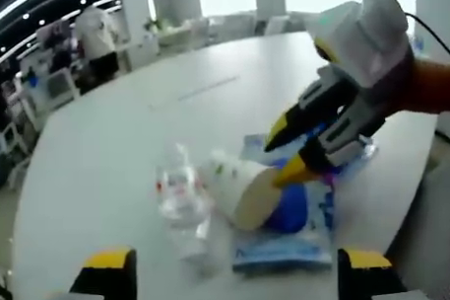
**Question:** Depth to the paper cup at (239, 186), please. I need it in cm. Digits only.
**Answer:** 18.9

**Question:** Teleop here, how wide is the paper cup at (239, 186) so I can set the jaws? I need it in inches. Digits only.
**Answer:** 2.3

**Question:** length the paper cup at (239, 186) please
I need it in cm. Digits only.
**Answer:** 8.2

